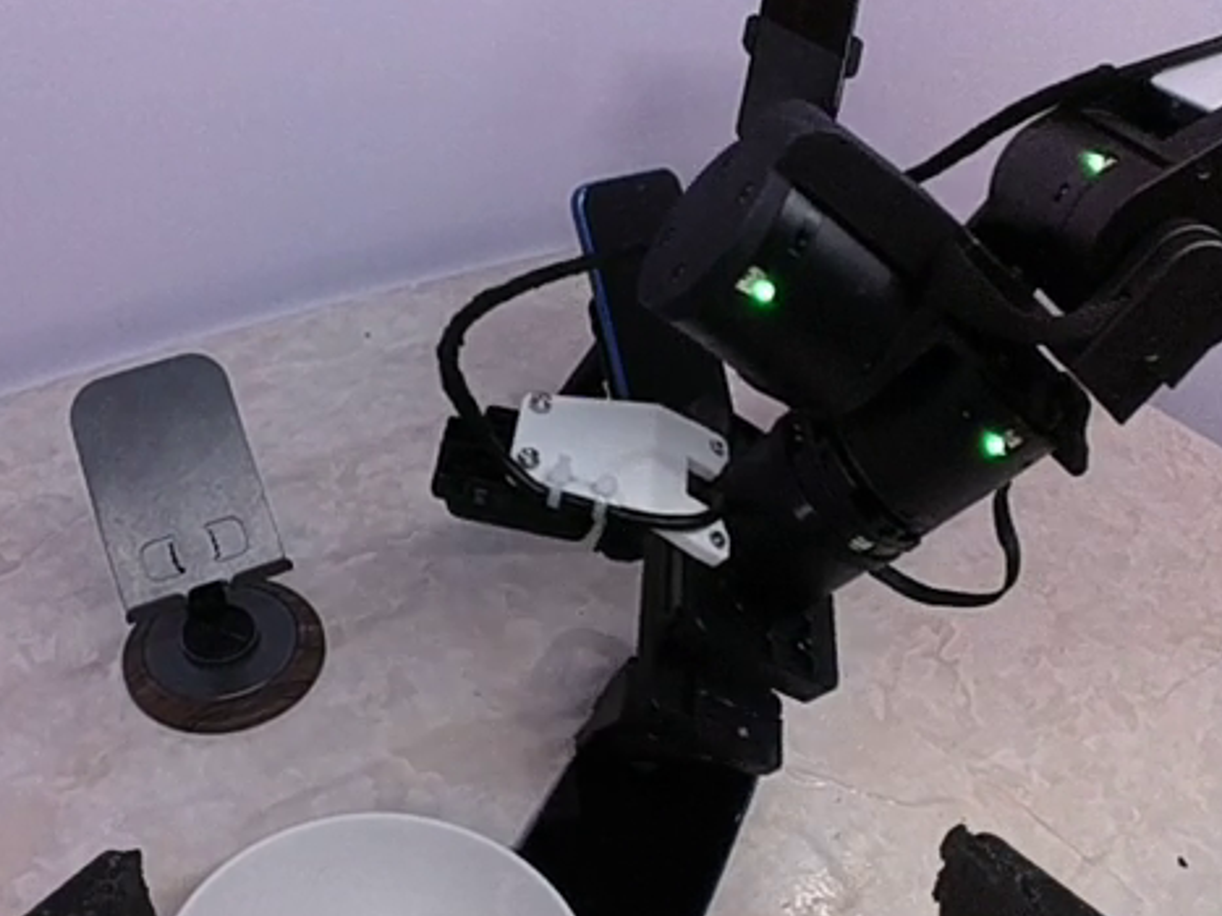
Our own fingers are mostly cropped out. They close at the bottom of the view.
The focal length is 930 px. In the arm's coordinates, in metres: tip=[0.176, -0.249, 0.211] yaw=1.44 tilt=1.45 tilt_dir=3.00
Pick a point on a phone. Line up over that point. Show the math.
Phone: pixel (629, 838)
Where the gripper would land: below the picture
Gap right in the picture ~ 0.043 m
Gap up in the picture ~ 0.137 m
Picture right, in the arm's axes = (cos(yaw), sin(yaw)) = (cos(1.44), sin(1.44)) = (0.130, 0.991)
Picture up, in the arm's axes = (-sin(yaw), cos(yaw)) = (-0.991, 0.130)
Move = gap right * picture right + gap up * picture up = 0.043 * (0.130, 0.991) + 0.137 * (-0.991, 0.130) = (-0.130, 0.060) m
New position = tip + move = (0.176, -0.249) + (-0.130, 0.060) = (0.046, -0.189) m
Distance to move = sqrt((-0.130)**2 + 0.060**2) = 0.143 m
Lined up to begin with (within 0.02 m)? 0.143 >= 0.02, so no
